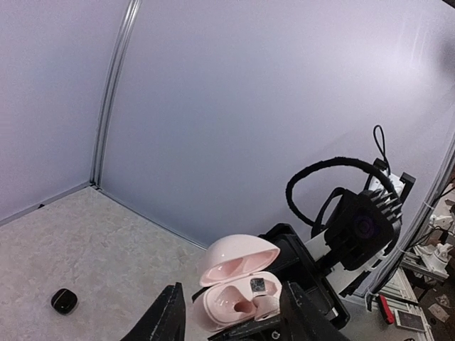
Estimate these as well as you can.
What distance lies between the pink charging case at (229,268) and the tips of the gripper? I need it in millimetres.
approximately 18 mm

